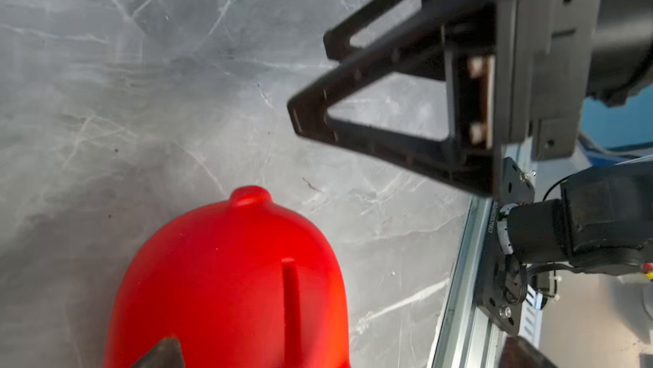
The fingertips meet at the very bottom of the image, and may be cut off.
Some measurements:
the red piggy bank left or right of hand = left
fingertip plane to the red piggy bank (m) = 0.026
